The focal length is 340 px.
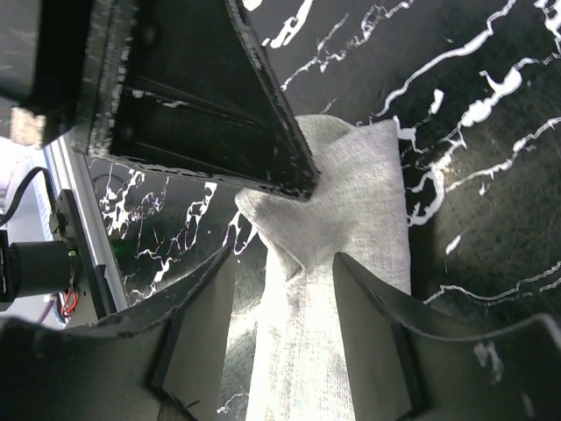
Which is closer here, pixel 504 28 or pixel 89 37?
pixel 89 37

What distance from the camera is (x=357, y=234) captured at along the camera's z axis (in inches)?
6.35

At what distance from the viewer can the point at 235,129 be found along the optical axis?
0.121 meters

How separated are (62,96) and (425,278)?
162 millimetres

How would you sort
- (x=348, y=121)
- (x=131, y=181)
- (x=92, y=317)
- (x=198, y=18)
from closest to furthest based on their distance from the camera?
(x=198, y=18), (x=348, y=121), (x=131, y=181), (x=92, y=317)

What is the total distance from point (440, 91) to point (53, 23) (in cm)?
15.5

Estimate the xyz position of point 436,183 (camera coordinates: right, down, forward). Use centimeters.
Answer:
(7.3, -1.5, 16.5)

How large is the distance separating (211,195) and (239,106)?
0.161m

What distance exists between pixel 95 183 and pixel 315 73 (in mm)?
316

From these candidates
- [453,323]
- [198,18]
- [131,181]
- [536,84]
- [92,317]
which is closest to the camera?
[453,323]

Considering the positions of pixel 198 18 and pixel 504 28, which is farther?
pixel 504 28

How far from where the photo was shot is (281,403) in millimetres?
184

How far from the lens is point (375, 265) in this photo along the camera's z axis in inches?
6.13

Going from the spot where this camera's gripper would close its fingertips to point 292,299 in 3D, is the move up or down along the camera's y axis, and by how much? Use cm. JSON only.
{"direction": "down", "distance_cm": 2.7}

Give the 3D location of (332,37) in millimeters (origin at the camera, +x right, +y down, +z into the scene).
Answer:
(29, -105, 203)

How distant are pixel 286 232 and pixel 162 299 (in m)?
0.079

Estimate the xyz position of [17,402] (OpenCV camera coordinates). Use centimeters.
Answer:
(-2.7, 1.9, 3.5)

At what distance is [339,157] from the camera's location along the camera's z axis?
166 millimetres

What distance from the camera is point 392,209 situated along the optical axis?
0.156m

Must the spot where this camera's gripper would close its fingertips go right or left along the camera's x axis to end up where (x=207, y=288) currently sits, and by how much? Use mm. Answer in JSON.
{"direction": "left", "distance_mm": 21}

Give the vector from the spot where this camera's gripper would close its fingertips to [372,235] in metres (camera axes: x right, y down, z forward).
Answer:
(0.043, -0.010, 0.009)

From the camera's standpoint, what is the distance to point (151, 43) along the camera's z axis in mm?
101

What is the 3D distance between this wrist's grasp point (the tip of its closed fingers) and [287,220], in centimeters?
2.0

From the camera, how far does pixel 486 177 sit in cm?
15.1

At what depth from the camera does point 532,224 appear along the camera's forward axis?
0.140 meters

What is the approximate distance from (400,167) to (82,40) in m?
0.129

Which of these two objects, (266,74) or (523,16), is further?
(523,16)
